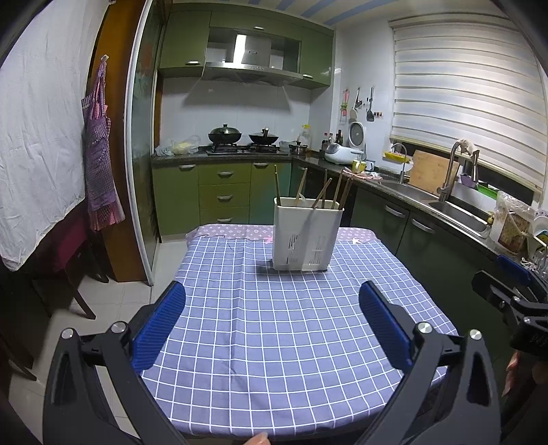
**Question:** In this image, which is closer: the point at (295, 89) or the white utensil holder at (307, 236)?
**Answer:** white utensil holder at (307, 236)

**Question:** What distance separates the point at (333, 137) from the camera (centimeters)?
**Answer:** 204.7

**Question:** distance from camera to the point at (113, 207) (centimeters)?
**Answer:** 102.0

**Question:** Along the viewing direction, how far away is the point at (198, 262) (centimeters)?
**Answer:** 48.8

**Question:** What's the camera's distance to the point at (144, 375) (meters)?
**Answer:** 0.206

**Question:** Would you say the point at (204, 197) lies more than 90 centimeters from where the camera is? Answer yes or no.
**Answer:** yes

